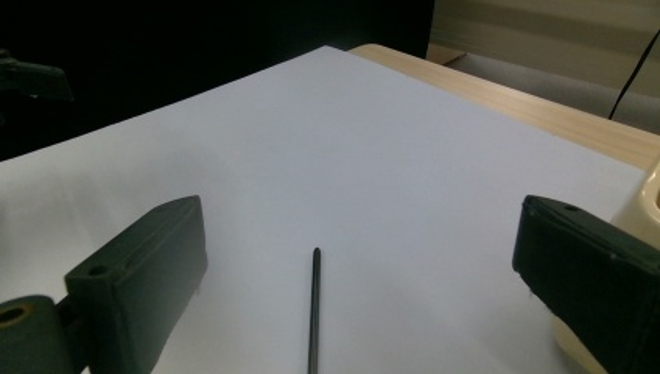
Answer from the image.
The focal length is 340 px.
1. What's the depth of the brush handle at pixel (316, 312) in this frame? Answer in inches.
8.7 in.
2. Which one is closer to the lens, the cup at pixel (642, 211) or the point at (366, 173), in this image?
The cup at pixel (642, 211).
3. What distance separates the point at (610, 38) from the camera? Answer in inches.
43.4 in.
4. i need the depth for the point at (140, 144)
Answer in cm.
40.9 cm.
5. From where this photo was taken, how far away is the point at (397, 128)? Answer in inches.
14.8 in.
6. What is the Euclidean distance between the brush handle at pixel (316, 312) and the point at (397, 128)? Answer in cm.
22.9 cm.
